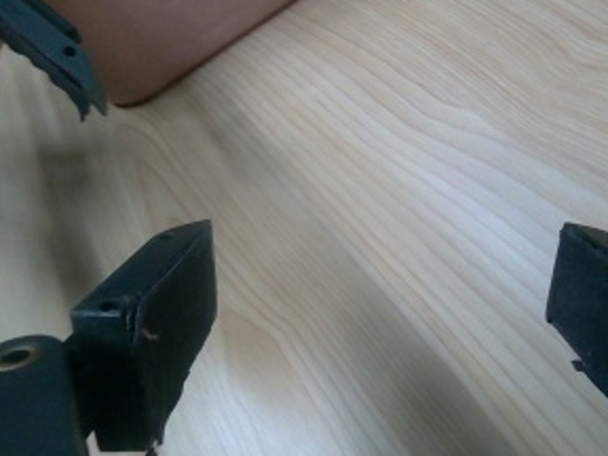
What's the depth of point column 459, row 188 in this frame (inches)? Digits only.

7

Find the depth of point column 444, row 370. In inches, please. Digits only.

6

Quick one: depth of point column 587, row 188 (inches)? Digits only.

6

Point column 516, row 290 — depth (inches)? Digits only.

6

